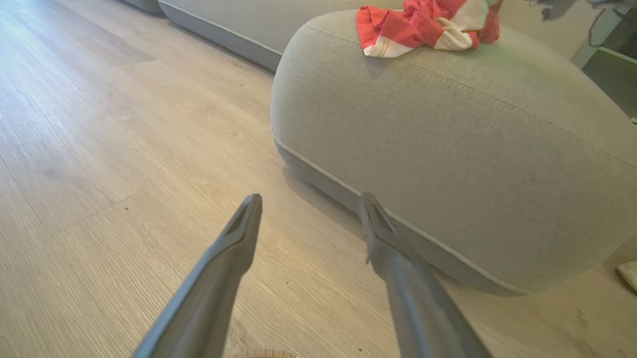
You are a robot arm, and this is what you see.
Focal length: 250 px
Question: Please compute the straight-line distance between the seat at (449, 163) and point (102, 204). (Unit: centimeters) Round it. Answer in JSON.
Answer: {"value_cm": 61}

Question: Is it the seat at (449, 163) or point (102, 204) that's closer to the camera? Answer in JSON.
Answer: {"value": "seat at (449, 163)"}

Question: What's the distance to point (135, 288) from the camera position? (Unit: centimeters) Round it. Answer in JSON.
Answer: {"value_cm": 37}

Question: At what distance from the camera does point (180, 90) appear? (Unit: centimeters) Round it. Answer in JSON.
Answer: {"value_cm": 81}

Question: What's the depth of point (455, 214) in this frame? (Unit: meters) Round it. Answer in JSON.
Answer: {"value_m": 0.36}

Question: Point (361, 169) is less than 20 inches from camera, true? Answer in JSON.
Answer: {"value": true}

